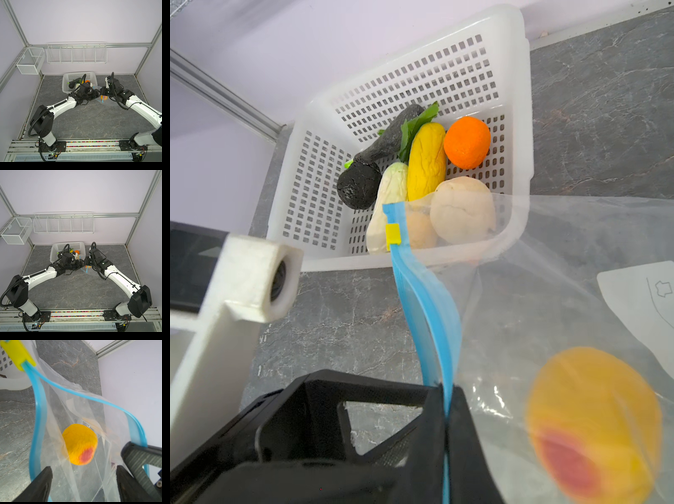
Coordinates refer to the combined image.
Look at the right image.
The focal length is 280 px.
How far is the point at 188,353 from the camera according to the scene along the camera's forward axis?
0.106m

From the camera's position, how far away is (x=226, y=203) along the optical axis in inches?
26.31

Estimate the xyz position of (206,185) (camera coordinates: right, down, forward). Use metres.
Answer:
(-0.457, -0.134, 0.640)

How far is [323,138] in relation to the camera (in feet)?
1.539

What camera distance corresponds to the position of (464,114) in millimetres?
394

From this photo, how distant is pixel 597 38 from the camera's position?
0.332 metres

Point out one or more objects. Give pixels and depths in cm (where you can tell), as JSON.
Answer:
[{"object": "zip-top bag", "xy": [648, 244]}, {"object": "yellow-red fruit", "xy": [596, 423]}, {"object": "zipper", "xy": [429, 314]}, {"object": "white basket", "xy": [516, 130], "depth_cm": 24.0}]

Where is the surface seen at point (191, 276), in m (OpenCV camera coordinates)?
(-0.084, 0.008, 0.111)

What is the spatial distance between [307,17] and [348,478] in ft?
1.879

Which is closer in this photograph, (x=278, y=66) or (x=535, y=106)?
(x=535, y=106)

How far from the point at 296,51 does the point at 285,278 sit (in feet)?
1.806

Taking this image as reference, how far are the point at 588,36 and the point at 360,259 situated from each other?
0.384 meters

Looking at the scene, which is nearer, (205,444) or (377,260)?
(205,444)

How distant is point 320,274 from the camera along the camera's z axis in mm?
489

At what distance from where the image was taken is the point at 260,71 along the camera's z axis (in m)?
0.580

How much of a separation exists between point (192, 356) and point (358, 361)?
313 mm

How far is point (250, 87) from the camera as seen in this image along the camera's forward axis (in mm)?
630

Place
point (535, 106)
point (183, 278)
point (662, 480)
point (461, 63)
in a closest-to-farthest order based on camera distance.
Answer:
point (183, 278) → point (662, 480) → point (461, 63) → point (535, 106)
